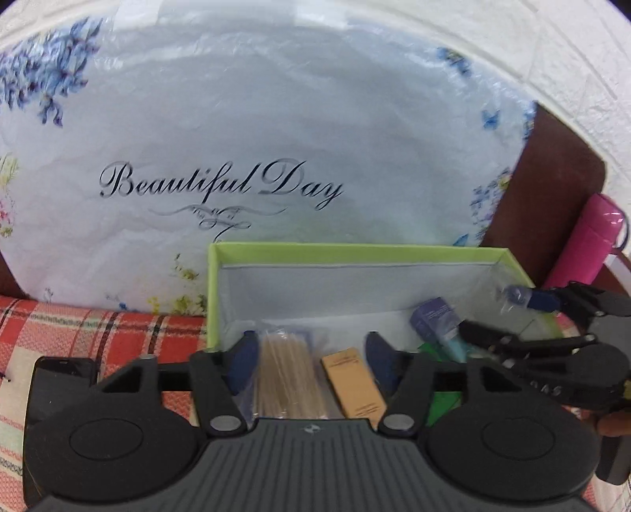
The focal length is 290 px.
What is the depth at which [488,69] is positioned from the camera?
0.147 metres

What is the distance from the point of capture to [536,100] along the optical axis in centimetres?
16.3

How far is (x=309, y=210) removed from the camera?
20.4 centimetres

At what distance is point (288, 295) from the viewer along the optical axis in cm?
23.1

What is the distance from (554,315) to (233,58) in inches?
12.29

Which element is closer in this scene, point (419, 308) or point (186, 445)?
point (186, 445)

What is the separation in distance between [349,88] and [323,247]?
0.357ft

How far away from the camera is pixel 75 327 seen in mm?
211

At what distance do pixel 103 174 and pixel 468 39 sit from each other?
0.914 feet

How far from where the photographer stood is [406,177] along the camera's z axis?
0.644 ft

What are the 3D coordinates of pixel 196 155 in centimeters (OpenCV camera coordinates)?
(-7.2, -7.0, 16.4)

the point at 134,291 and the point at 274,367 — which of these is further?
the point at 134,291

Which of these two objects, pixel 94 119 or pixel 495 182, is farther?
pixel 495 182

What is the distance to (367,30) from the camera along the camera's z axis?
0.126 metres

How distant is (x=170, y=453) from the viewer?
0.151 ft

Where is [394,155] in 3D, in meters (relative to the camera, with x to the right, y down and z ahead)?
(0.056, -0.076, 0.184)

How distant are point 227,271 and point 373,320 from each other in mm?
144

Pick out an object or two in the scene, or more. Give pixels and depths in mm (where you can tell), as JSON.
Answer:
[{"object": "green-rimmed box", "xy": [354, 250], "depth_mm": 213}, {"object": "pink bottle", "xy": [583, 243]}, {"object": "small tan carton", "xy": [354, 383], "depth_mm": 199}]
